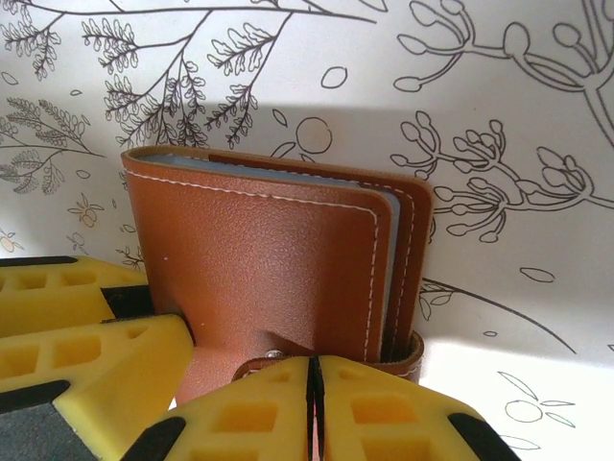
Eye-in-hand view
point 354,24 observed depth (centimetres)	7.5
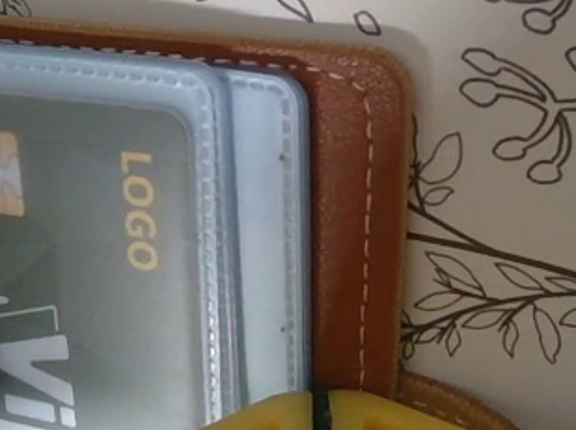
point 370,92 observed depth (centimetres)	7.6
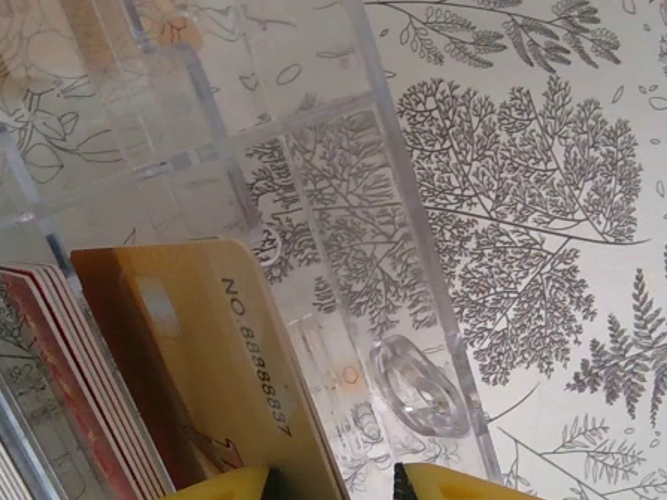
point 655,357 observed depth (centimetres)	23.5
